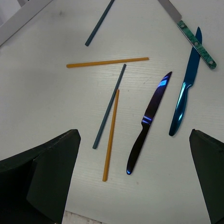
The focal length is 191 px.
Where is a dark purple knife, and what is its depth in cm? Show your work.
Location: (149, 121)
Edges: (126, 172), (165, 75)
Span in pixels = √((165 − 126)² + (172 − 75)²) = 105 px
Actual span ≈ 20.2 cm
Distance from the camera = focal length × actual span / span in pixels = 191 × 20.2 / 105 = 36.7 cm
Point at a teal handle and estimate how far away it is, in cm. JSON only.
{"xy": [186, 31], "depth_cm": 36.1}
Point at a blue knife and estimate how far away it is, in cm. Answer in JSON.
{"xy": [186, 91], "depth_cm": 35.5}
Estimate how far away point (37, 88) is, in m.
0.448
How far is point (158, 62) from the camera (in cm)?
37.8
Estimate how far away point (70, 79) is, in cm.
42.7
